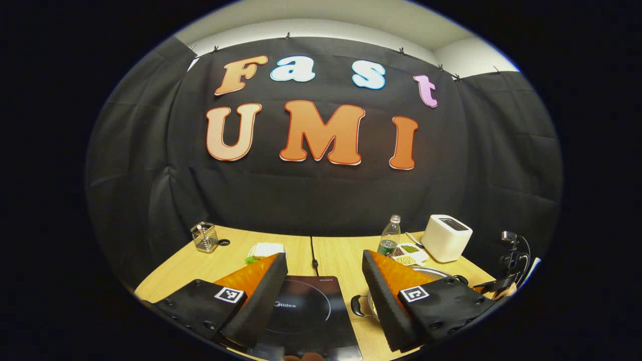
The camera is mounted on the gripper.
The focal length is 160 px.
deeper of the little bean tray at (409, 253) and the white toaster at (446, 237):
the little bean tray
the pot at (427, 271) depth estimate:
13.4 in
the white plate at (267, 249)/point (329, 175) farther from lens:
point (329, 175)
